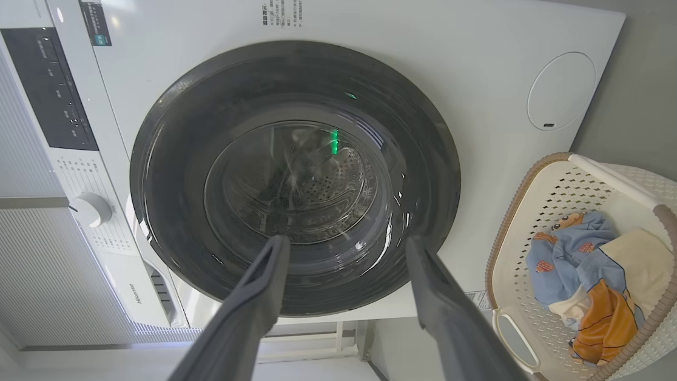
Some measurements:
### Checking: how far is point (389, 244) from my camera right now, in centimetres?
49.5

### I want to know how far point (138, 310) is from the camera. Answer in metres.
0.536

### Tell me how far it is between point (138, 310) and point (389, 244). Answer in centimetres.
47.2

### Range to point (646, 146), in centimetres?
37.8

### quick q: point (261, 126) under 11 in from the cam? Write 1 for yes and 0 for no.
0

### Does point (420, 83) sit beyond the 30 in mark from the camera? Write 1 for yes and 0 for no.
0

